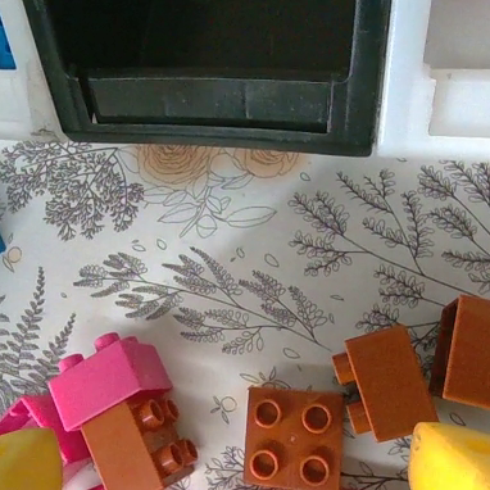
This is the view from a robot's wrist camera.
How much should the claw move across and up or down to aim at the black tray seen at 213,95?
Left 0.6 centimeters / up 5.0 centimeters
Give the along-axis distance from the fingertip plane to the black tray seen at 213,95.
Around 11.6 centimeters
